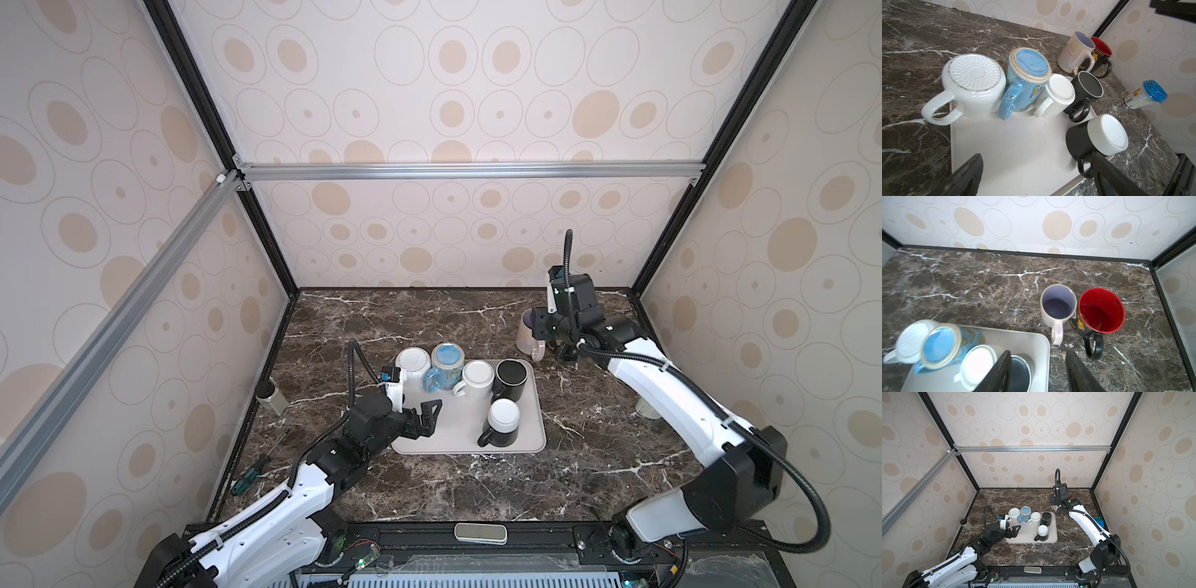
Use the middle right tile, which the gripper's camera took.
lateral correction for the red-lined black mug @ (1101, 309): right
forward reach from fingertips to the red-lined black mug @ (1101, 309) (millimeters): 210
